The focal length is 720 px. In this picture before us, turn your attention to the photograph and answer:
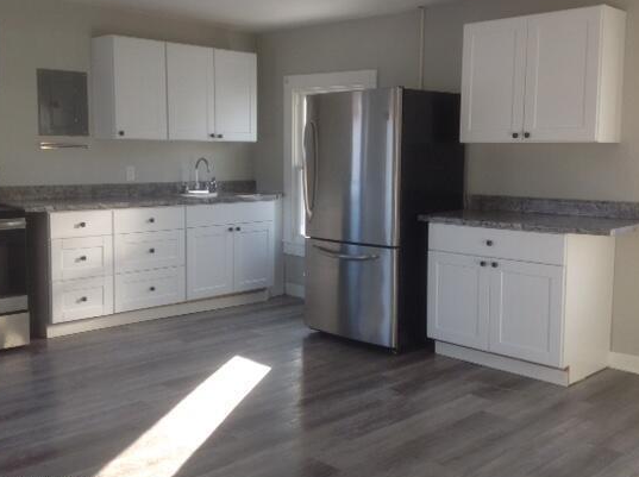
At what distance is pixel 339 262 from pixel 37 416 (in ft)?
6.70

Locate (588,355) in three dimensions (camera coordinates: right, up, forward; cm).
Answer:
(149, -65, 405)

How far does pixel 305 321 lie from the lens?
4946 mm

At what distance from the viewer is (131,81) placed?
511cm

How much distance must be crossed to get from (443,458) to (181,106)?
136 inches

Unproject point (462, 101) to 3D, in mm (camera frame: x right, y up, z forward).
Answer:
(865, 830, 4389)

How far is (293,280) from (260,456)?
10.6 ft

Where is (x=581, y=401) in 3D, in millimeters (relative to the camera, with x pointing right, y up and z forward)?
(1313, -817, 3663)

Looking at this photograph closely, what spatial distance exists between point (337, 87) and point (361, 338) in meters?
2.13

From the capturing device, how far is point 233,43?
19.9 ft

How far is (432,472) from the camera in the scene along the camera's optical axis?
285 cm

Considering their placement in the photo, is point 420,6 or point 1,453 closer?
point 1,453

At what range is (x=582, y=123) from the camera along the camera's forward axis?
391 centimetres

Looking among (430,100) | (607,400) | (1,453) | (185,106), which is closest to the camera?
(1,453)

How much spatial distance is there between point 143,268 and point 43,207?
85 centimetres

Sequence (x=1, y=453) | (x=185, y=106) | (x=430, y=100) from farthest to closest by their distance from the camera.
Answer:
(x=185, y=106), (x=430, y=100), (x=1, y=453)

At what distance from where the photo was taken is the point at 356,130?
443 centimetres

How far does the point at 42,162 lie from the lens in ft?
16.4

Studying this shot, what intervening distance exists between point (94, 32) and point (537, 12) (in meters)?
3.05

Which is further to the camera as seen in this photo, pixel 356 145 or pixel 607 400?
pixel 356 145

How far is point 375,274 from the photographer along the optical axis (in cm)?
446

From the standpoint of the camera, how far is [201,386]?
3.81 meters
